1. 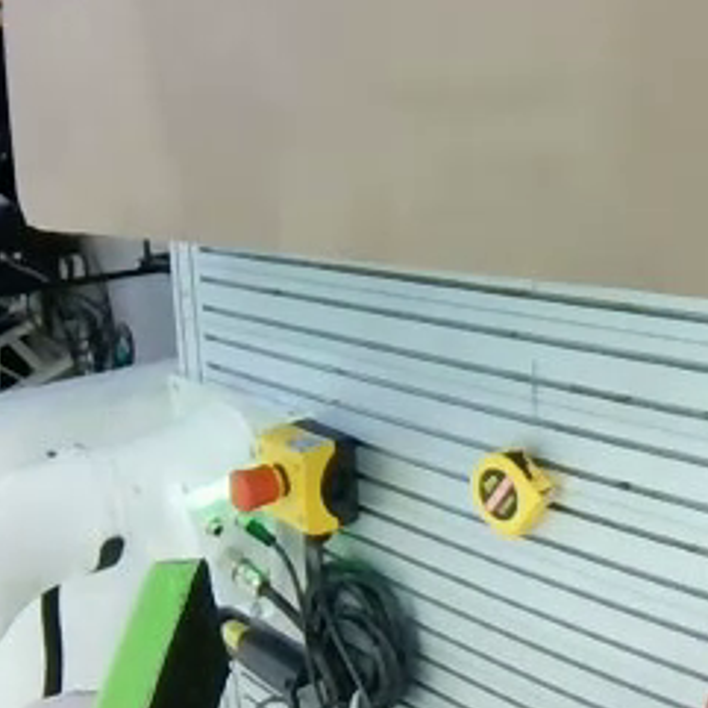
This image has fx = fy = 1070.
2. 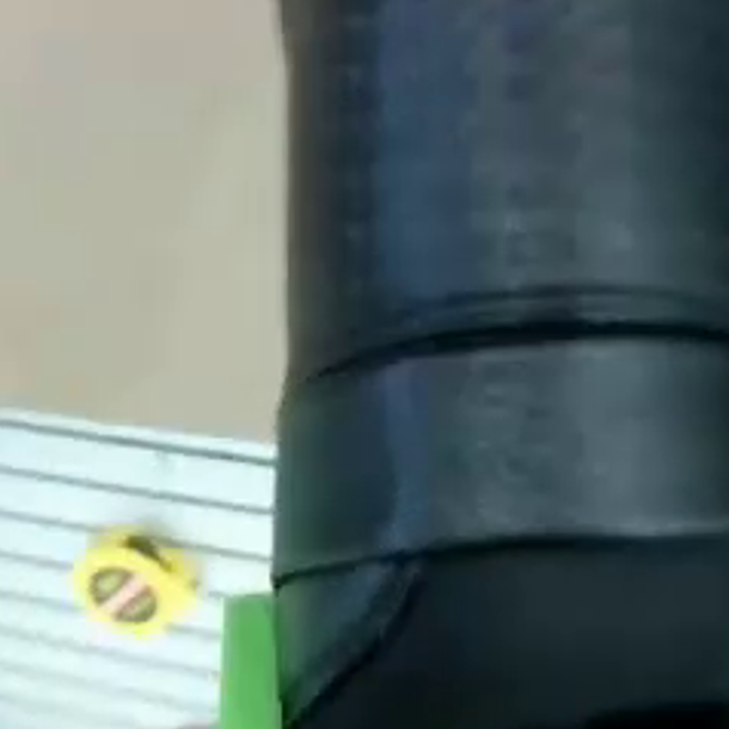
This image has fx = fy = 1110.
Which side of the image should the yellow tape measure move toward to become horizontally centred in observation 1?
left
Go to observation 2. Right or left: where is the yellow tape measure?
left
